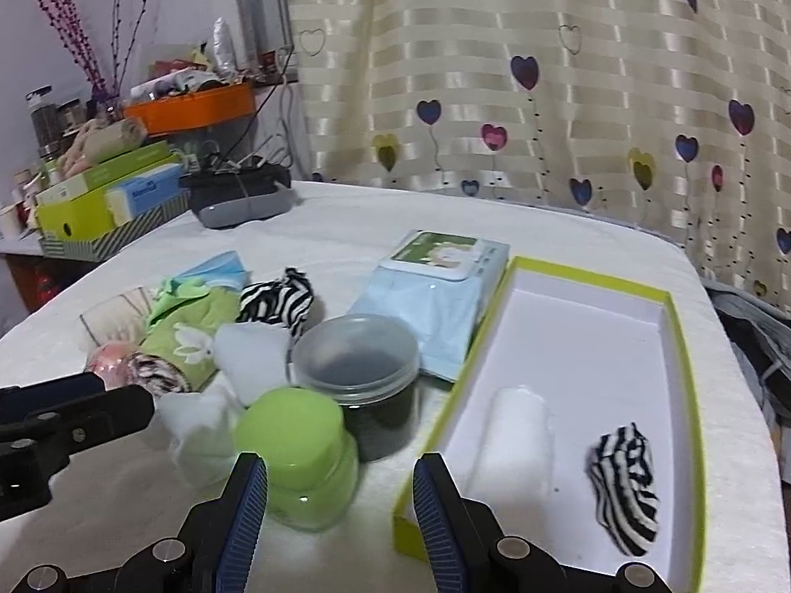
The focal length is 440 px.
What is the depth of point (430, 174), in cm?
73.8
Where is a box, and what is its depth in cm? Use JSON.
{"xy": [685, 418], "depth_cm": 20.7}
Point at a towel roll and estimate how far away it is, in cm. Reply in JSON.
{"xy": [511, 441], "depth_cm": 21.2}
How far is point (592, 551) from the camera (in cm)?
17.8
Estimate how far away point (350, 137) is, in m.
0.725
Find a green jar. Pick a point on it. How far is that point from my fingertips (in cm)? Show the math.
Where the fingertips would meet: at (339, 476), depth ≈ 12.9 cm
Green jar: at (299, 455), depth ≈ 18.6 cm
Forward = object depth − fingertip depth = 18.6 − 12.9 = 5.7 cm
Right of the fingertips ≈ -1.7 cm
Down from the fingertips ≈ 0.7 cm
Total distance = √(forward² + right² + down²) = √(5.7² + (-1.7)² + 0.7²) = 6.0 cm
